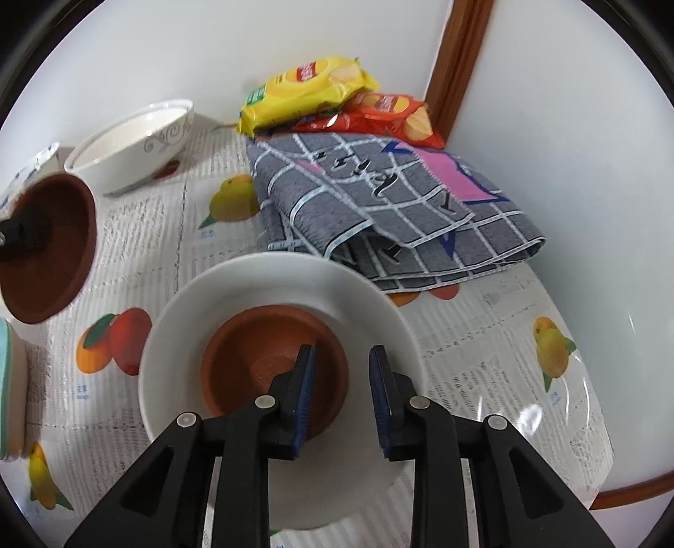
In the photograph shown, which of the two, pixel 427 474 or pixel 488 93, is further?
pixel 488 93

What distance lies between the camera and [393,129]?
11.21 inches

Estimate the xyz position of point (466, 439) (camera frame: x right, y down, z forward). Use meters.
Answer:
(0.037, 0.045, 0.062)

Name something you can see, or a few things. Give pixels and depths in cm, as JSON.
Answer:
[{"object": "white plate", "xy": [190, 321], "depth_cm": 10.6}, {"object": "brown clay bowl", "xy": [253, 358], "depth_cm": 12.5}]

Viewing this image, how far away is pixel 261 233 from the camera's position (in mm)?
209

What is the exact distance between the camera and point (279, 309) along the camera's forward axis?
12.6 centimetres

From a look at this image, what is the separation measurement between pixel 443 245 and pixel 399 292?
0.196 feet

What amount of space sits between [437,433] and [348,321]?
7.8 cm

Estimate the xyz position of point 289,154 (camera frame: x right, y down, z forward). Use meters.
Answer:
(-0.048, -0.122, 0.212)

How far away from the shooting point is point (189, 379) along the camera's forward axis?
0.10 m

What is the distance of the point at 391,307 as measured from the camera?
0.12m

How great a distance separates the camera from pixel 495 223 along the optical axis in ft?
0.72

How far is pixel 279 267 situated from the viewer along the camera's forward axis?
0.13 m

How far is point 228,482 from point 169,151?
1.035 feet

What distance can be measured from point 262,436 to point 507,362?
196 millimetres

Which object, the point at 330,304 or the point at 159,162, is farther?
the point at 159,162

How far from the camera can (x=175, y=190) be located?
226 mm

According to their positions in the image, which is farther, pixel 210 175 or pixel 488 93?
pixel 488 93
